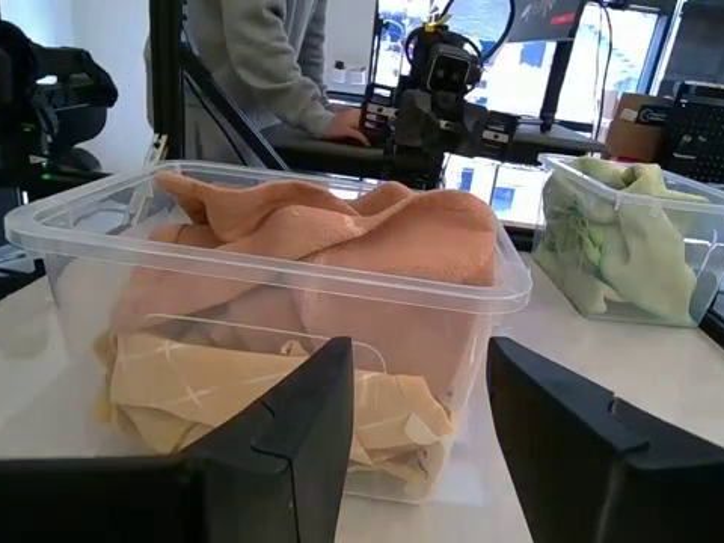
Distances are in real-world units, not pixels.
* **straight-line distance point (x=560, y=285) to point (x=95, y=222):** 53.1 cm
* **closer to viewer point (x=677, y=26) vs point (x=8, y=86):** point (x=8, y=86)
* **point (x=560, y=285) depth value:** 62.4 cm
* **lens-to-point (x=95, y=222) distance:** 29.7 cm
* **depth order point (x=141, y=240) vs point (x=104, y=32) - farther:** point (x=104, y=32)
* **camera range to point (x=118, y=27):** 328.5 cm
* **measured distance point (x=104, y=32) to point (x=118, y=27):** 9.8 cm
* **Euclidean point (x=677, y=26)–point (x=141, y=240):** 417.3 cm
